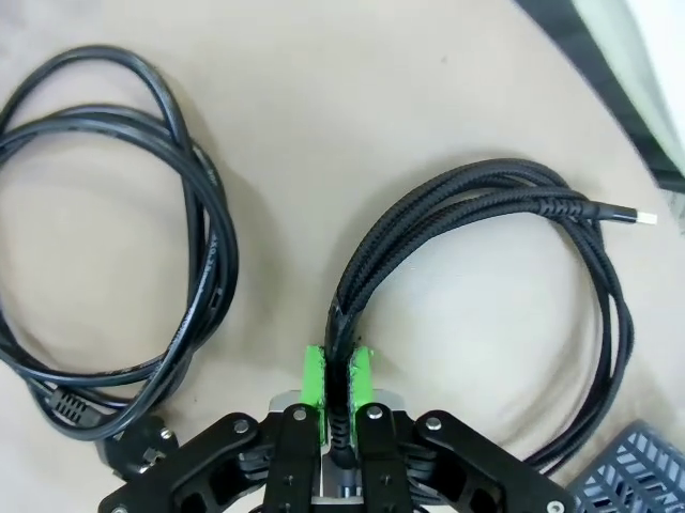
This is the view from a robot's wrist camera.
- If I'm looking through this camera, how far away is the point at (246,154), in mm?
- About 138 mm
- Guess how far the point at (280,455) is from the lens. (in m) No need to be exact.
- About 0.08 m
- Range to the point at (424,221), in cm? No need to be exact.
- About 14 cm
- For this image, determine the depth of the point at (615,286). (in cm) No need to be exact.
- About 15 cm
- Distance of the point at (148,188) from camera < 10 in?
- Yes
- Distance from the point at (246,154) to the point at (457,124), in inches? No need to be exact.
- About 3 in
